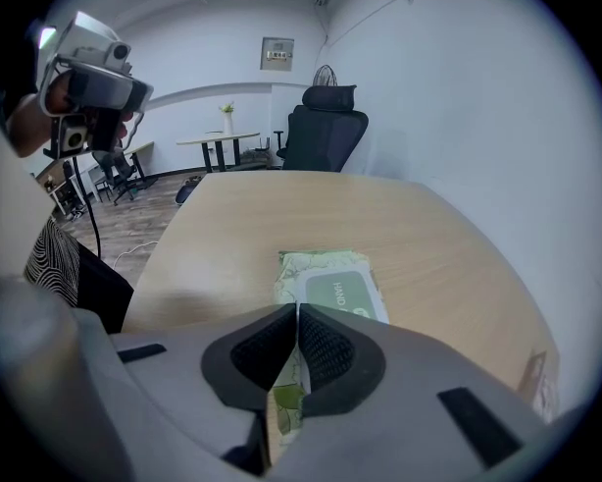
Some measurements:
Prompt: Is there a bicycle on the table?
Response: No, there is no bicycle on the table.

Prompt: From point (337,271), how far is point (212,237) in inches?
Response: roughly 8.7 inches

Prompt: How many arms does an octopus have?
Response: An octopus has eight arms.

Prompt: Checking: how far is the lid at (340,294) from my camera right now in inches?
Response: roughly 5.0 inches

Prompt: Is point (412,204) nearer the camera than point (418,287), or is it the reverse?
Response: point (418,287)

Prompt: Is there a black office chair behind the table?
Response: Yes, a black office chair is behind the table.

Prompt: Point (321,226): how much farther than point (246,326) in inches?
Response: roughly 8.4 inches

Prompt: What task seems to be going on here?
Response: The gripper seems to be reaching for a packet of wipes on the table.

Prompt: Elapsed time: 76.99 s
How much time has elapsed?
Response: The elapsed time is 76.99 seconds.

